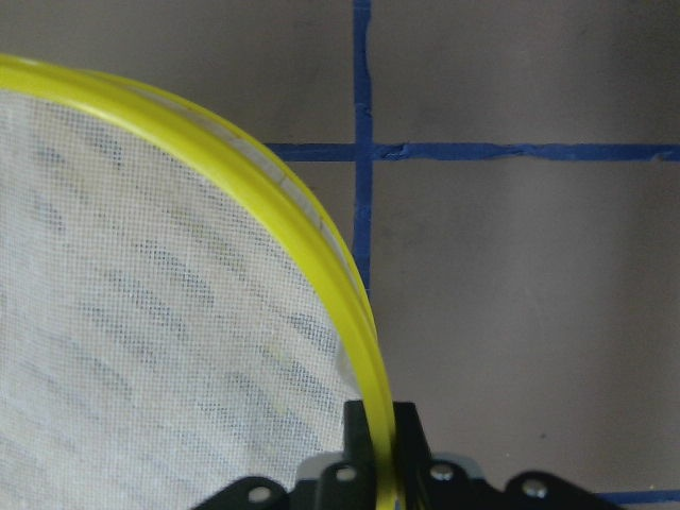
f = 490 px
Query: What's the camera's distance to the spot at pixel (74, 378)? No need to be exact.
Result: About 6 inches.
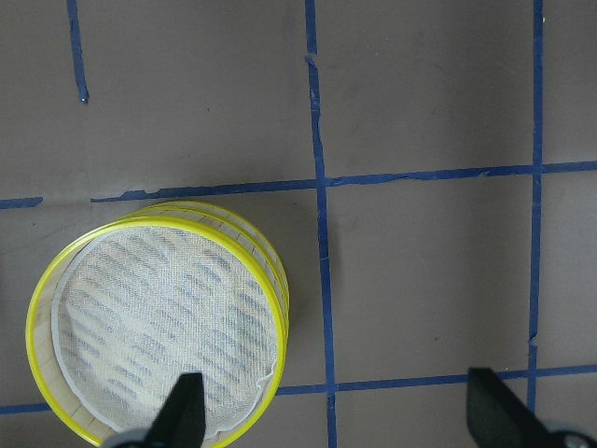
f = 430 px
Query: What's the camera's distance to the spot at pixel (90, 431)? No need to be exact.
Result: About 15 inches.
